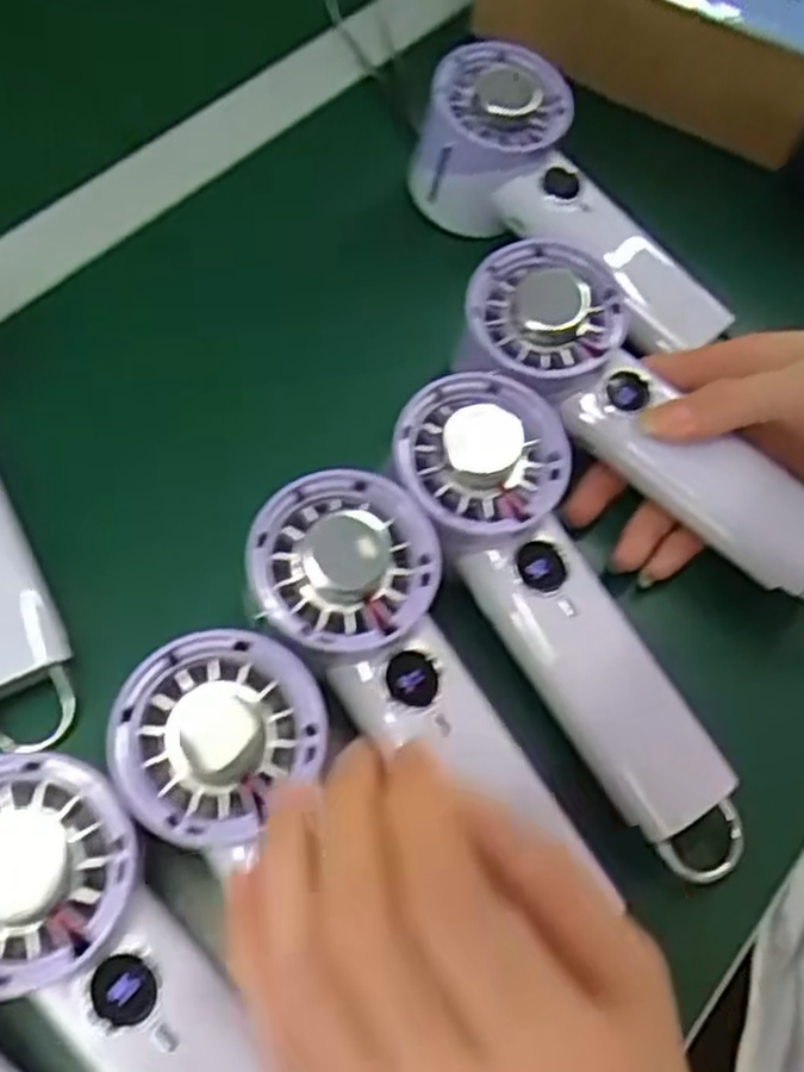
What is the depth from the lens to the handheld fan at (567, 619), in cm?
33.0
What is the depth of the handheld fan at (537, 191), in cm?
43.6
